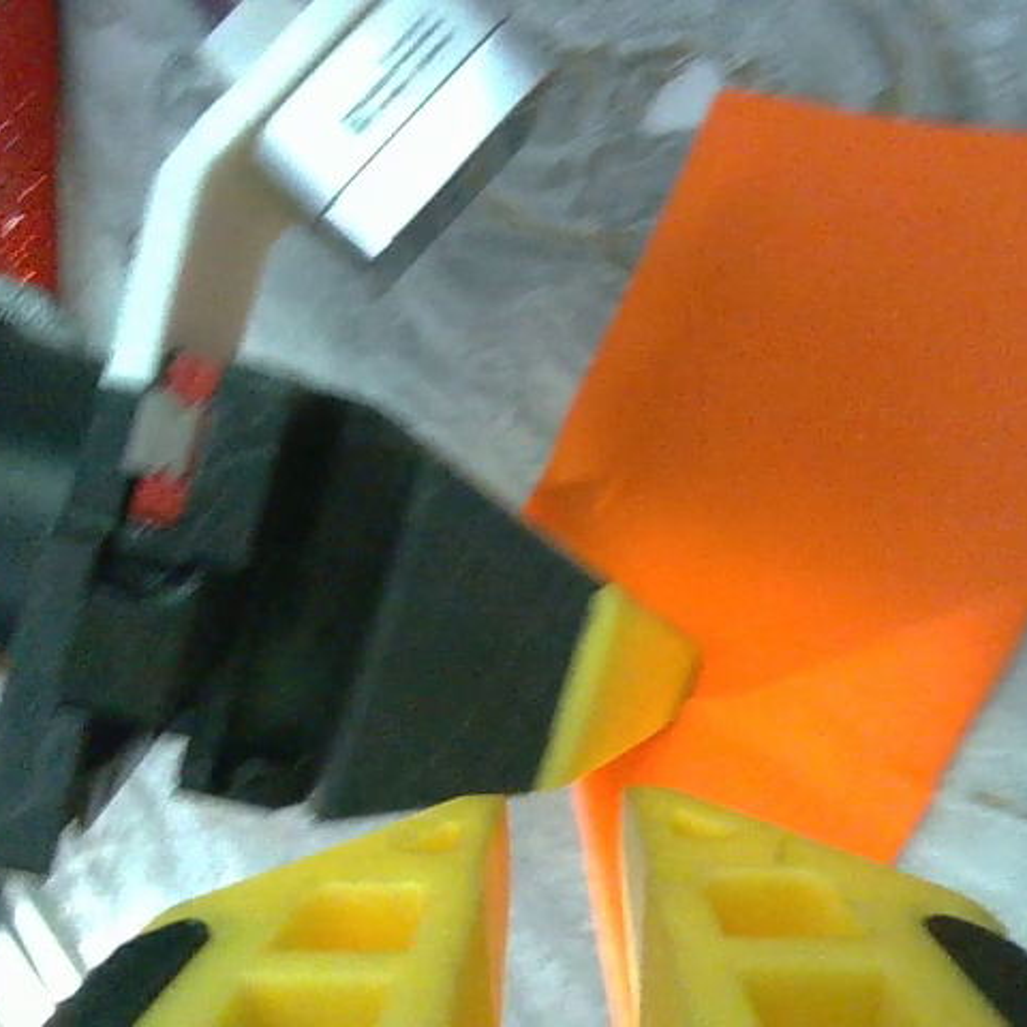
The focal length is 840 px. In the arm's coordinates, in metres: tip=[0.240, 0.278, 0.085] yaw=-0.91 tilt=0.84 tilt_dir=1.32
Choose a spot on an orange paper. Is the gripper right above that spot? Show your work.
Orange paper: pixel (893, 343)
Where the gripper would land: (783, 769)
Error right in the picture ~ 0.026 m
Error up in the picture ~ 0.073 m
Picture right, in the arm's axes = (cos(yaw), sin(yaw)) = (cos(-0.91), sin(-0.91)) = (0.614, -0.790)
Picture up, in the arm's axes = (-sin(yaw), cos(yaw)) = (0.790, 0.614)
Move = error right * picture right + error up * picture up = 0.026 * (0.614, -0.790) + 0.073 * (0.790, 0.614) = (0.074, 0.024) m
New position = tip + move = (0.240, 0.278) + (0.074, 0.024) = (0.314, 0.302) m
Length of the move = sqrt(0.074**2 + 0.024**2) = 0.078 m
Lined up (within 0.02 m)? 0.078 >= 0.02, so no
